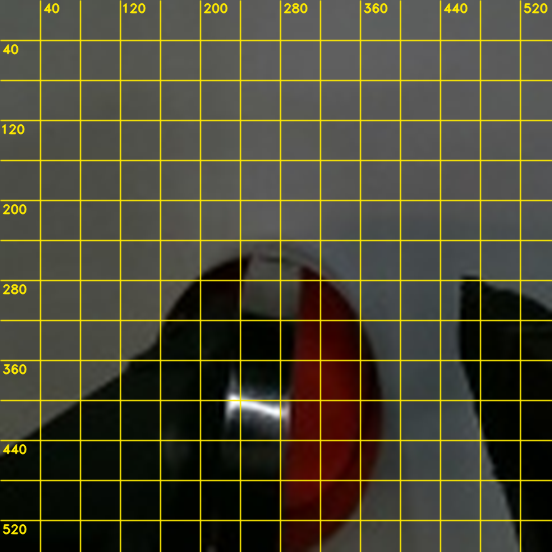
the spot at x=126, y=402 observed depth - 4.0in
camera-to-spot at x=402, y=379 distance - 7.3in
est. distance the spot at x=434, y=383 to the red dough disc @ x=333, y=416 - 1.2in
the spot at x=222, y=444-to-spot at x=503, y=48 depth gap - 1.9in
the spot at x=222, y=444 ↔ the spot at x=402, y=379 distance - 2.7in
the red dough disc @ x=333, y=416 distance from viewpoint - 6.8in
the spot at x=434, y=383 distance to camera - 7.2in
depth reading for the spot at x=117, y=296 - 7.5in
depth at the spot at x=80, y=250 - 7.5in
